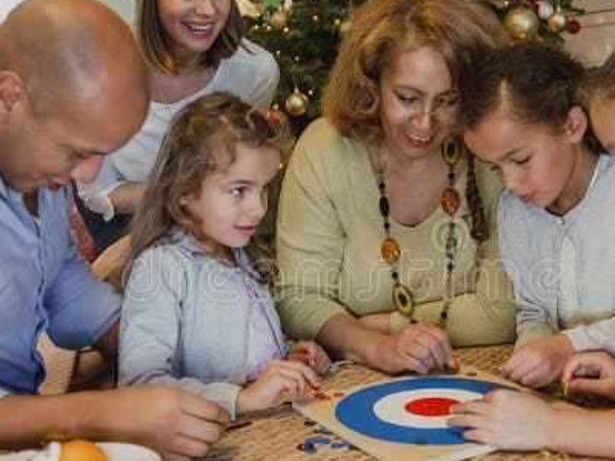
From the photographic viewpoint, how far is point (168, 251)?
1.42 metres

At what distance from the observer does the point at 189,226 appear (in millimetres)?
1494

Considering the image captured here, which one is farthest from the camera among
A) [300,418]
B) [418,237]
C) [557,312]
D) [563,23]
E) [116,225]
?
[563,23]

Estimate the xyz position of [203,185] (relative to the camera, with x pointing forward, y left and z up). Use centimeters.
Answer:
(146, 18, 8)

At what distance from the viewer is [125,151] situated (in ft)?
6.79

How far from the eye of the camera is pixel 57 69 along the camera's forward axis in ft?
3.44

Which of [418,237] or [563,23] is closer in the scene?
[418,237]

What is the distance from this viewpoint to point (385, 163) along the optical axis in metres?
1.73

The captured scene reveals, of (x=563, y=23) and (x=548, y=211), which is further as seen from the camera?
(x=563, y=23)

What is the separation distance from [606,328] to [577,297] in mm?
139

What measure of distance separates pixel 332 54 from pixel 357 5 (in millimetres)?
227

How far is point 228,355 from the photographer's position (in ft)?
4.76

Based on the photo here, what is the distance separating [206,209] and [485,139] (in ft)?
1.59

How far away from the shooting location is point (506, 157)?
1358 mm

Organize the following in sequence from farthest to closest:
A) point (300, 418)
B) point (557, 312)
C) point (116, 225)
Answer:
point (116, 225) → point (557, 312) → point (300, 418)

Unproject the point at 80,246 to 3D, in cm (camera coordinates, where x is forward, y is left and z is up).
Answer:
(234, 61, -5)

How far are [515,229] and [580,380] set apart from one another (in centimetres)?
44

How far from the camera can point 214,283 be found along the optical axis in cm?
145

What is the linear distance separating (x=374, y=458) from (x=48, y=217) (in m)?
0.66

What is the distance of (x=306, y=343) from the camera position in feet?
4.71

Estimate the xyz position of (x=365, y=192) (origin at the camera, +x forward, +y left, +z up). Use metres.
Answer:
(1.73, -0.12, 0.08)

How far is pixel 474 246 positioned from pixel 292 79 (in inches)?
67.1
